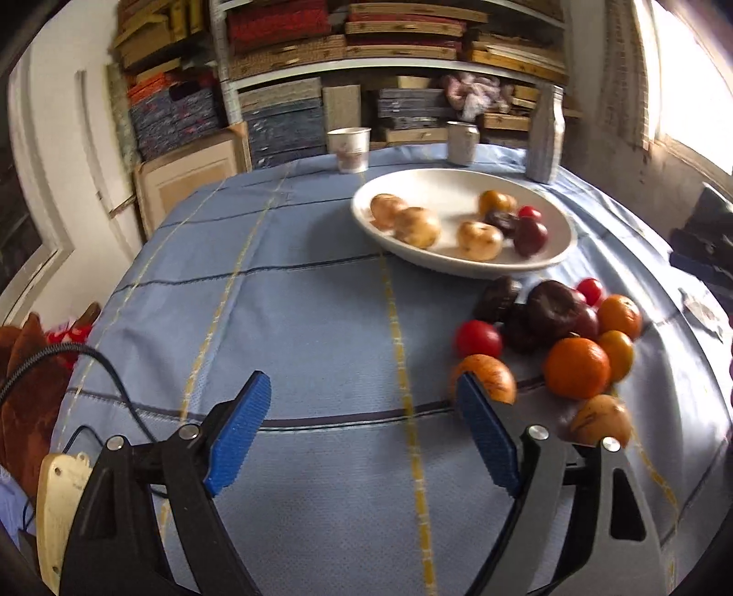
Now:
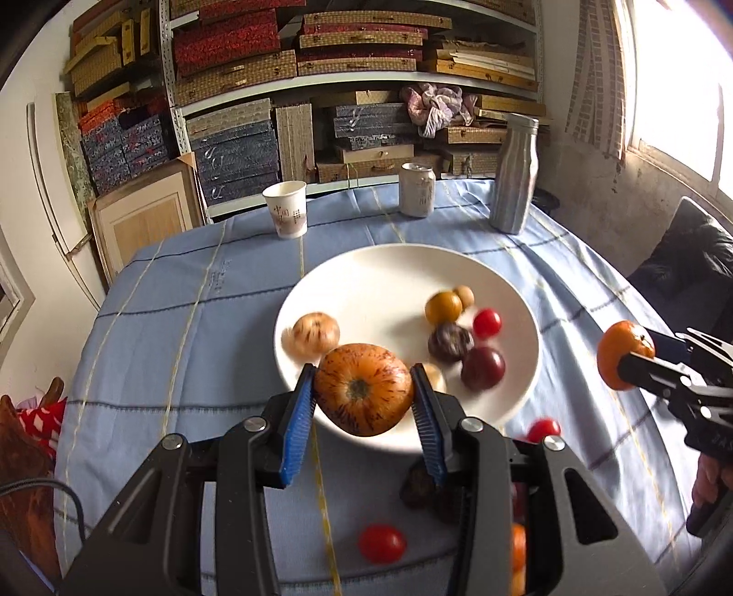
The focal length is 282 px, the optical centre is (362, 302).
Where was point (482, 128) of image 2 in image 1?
[518, 116]
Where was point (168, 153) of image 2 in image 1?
[218, 124]
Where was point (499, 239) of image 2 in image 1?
[532, 185]
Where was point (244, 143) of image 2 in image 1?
[294, 117]
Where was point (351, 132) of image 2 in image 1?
[394, 113]
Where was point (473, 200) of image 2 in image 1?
[510, 160]
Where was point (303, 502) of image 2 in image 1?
[377, 331]
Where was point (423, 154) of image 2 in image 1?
hidden
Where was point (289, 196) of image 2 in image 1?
[354, 134]
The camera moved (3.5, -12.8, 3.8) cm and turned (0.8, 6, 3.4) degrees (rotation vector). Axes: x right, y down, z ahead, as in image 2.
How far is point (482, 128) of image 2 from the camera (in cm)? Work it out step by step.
In image 1: (518, 116)
Lens distortion: too large to triangulate
Depth by eye ≈ 108.9 cm
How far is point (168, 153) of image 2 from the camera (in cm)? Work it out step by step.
In image 1: (218, 124)
Lens distortion: too large to triangulate
Depth by eye ≈ 95.5 cm
